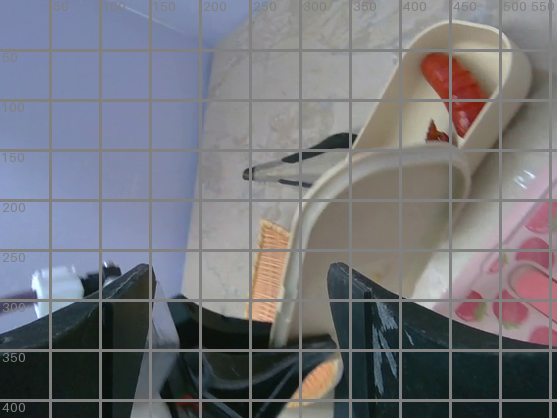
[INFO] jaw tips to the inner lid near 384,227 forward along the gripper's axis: 53 mm
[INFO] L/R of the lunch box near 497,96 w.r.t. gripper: Right
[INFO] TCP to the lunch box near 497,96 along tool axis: 160 mm
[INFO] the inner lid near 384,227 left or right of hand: Right
